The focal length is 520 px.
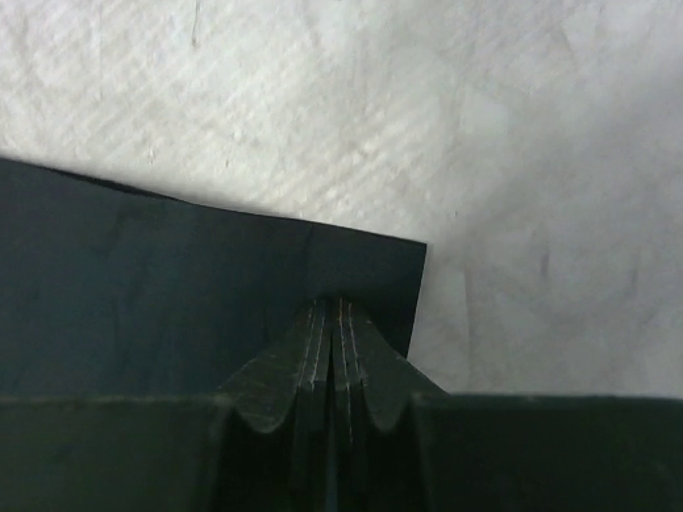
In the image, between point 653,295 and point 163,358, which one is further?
point 163,358

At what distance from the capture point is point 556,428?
0.031 metres

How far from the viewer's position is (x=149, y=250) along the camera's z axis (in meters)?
0.159

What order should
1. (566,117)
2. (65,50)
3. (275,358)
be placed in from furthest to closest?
(65,50) → (566,117) → (275,358)

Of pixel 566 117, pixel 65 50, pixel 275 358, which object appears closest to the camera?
pixel 275 358

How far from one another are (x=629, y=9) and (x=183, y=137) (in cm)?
12.4

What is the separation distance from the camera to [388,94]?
5.51 inches

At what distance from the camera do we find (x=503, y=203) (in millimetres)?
139

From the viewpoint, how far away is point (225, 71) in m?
0.147

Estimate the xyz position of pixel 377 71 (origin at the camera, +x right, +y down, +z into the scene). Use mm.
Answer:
(10, -50, 140)

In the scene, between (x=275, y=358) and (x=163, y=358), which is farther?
(x=163, y=358)

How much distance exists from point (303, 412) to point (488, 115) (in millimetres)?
95

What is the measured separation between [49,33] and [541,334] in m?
0.172

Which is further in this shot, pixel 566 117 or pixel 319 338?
pixel 566 117

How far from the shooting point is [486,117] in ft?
0.447

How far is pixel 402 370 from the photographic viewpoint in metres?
0.091

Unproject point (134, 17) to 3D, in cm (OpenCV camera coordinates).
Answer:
(-6.1, -7.1, 15.0)

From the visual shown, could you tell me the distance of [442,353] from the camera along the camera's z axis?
0.486ft

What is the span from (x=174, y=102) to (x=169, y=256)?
4.6cm

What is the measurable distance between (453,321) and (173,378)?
3.50 inches

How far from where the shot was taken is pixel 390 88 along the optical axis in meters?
0.140

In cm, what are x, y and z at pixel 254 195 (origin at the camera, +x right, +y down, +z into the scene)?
(-2.5, -1.8, 15.1)

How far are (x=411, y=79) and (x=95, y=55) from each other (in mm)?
96
